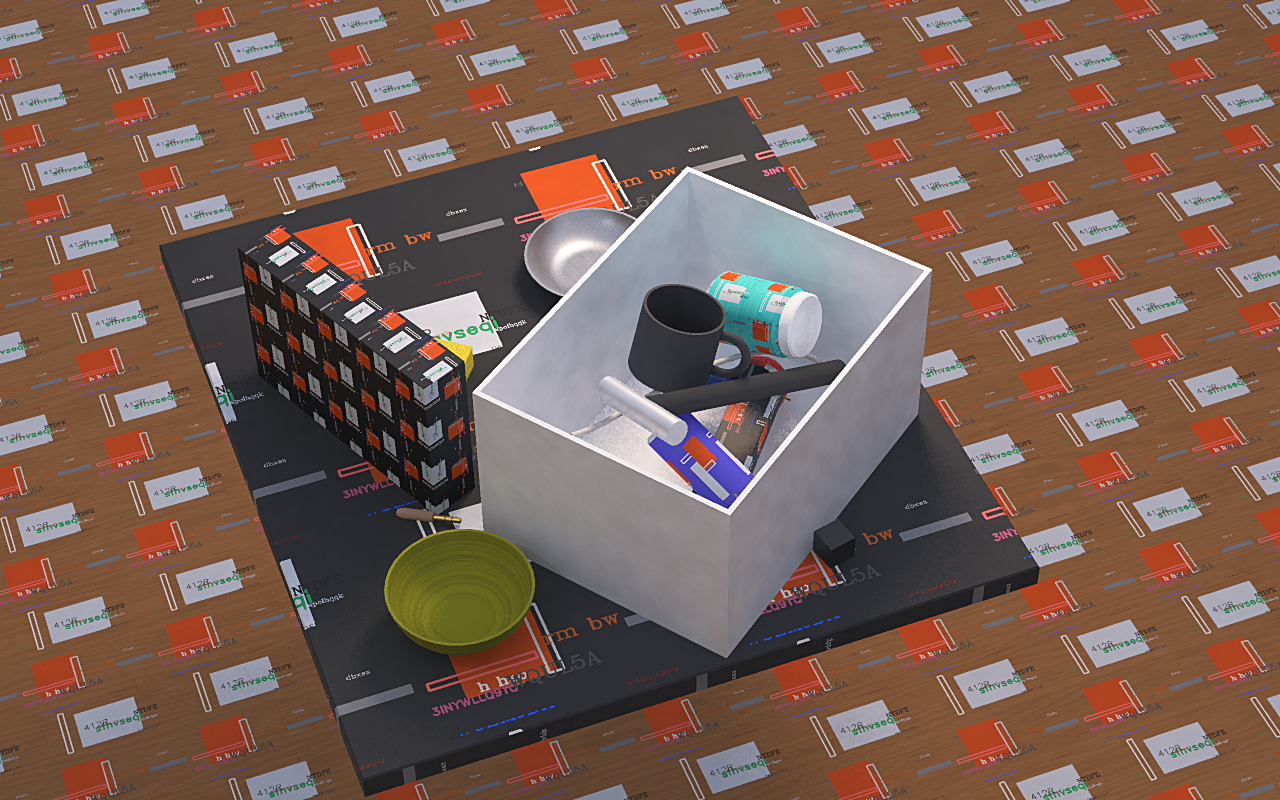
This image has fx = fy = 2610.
Q: Compute the depth of the spot at (281, 209) in camera coordinates.
A: Approximately 4.40 m.
Q: The spot at (923, 40) or the box at (359, 368): which one is nearer the camera?
A: The box at (359, 368).
Q: Please estimate how far the spot at (281, 209) lies from the bowl at (460, 591).
A: I'd say 1.83 m.
